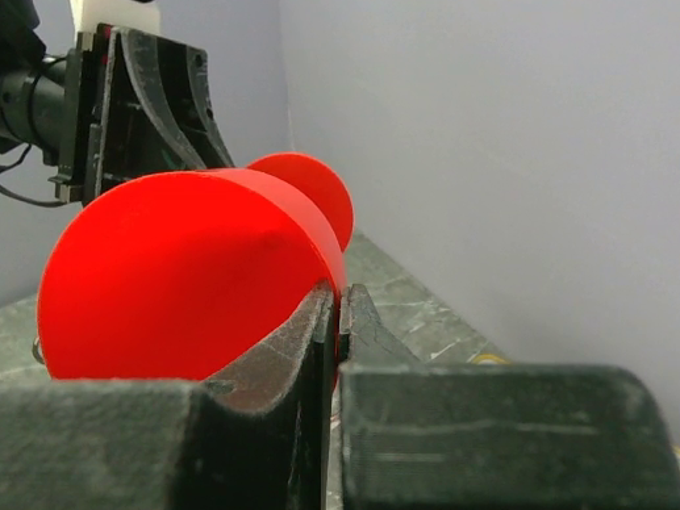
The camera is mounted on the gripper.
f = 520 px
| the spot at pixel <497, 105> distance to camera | 24.4 inches |
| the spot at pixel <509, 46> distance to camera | 22.5 inches |
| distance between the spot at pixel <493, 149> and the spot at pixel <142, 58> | 19.5 inches |
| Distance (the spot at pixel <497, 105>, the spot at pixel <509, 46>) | 2.9 inches |
